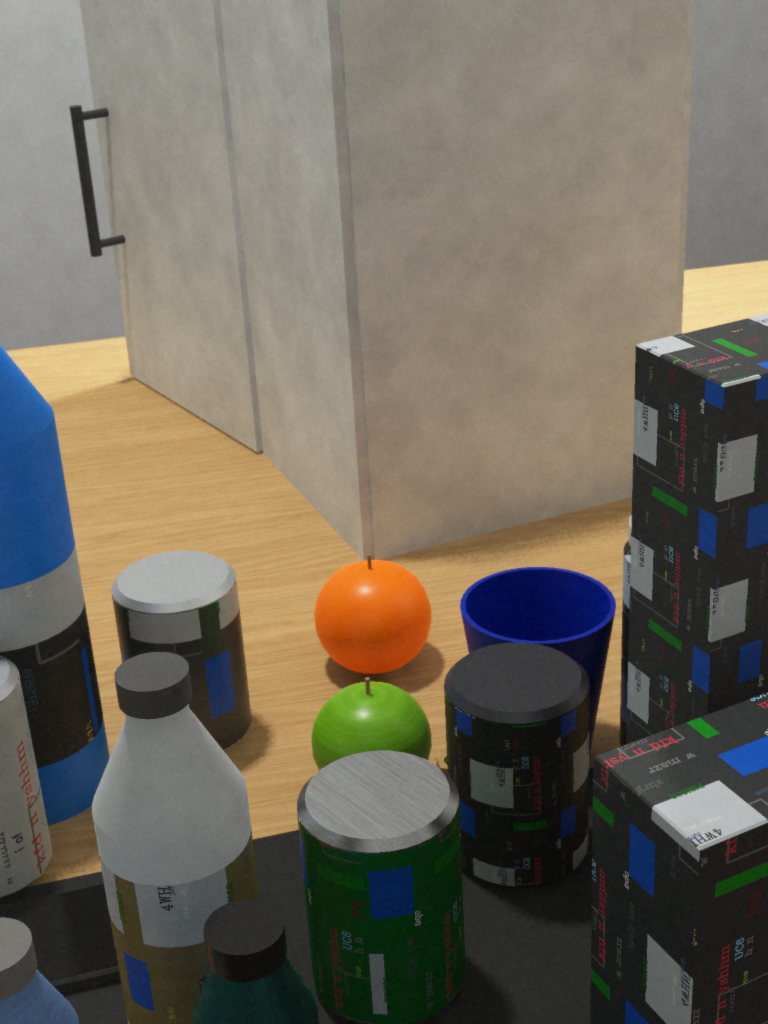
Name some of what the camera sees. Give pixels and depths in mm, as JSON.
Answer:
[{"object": "can", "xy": [383, 886], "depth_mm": 644}]

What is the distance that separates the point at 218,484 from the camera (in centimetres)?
125.3

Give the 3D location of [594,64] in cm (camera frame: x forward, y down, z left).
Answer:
(102.5, -31.2, -14.7)

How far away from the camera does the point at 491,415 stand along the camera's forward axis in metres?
1.10

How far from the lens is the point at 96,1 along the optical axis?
1312 millimetres

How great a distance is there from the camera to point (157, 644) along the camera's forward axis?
2.791ft

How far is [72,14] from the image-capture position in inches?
112.67

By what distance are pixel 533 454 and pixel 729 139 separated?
2797 millimetres

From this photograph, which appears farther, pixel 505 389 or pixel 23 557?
pixel 505 389

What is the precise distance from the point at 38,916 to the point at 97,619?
1.072ft

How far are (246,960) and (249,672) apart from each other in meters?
0.45

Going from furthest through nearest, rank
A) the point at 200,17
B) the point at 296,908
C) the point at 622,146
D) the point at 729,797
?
the point at 200,17 → the point at 622,146 → the point at 296,908 → the point at 729,797

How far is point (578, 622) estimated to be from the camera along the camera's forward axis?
874mm

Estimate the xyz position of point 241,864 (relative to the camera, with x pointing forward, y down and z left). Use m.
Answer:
(0.617, 0.148, 0.060)

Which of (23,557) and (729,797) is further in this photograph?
(23,557)

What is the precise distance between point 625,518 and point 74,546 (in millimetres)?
497

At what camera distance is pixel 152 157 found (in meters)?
1.31

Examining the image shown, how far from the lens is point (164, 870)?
595 millimetres
